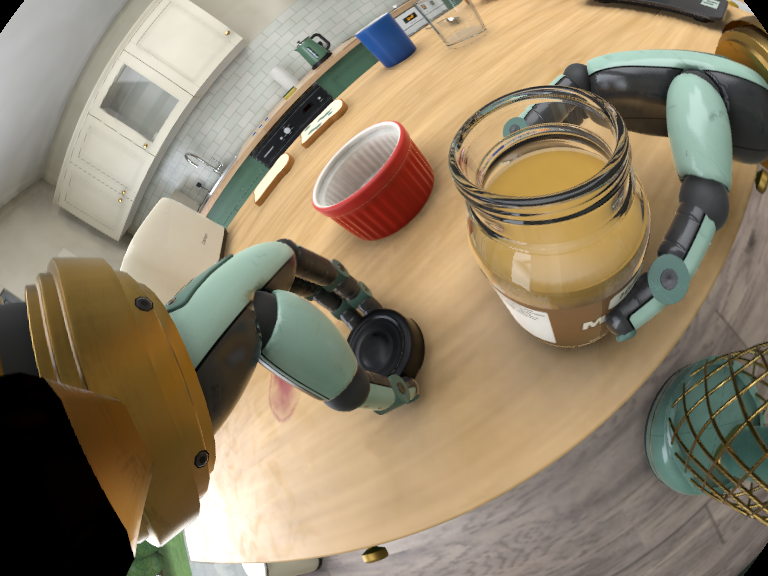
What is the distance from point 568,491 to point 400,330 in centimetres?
97.2

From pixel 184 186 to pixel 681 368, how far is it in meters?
3.119

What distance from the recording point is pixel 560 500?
0.584 m

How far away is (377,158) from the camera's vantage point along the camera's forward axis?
22.8 cm

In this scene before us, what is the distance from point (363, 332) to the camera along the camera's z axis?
0.161m

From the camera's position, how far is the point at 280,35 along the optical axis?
1364mm

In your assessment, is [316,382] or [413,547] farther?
[413,547]

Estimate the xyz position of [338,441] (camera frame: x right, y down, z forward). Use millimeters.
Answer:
(-28, 95, 153)

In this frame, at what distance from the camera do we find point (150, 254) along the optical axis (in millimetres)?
340

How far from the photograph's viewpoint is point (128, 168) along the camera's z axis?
1254 mm

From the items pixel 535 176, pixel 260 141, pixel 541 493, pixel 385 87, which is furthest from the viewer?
pixel 260 141

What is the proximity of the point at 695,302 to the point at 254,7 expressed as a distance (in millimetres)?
2562

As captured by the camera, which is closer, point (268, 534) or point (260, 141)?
point (268, 534)

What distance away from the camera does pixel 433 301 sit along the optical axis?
15.4 centimetres

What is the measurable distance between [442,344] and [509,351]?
36 millimetres

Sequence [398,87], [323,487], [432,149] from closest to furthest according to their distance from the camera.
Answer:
[323,487], [432,149], [398,87]

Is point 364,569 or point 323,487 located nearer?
point 323,487

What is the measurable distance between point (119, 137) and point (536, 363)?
2385mm

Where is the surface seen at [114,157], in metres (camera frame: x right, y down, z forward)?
(-1.918, -0.929, 1.143)

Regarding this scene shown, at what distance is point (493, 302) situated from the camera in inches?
5.15

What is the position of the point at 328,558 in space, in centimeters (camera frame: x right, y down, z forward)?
(-28.8, 140.4, 93.1)

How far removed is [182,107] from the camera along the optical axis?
3.982ft

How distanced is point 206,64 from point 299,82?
2.350 feet
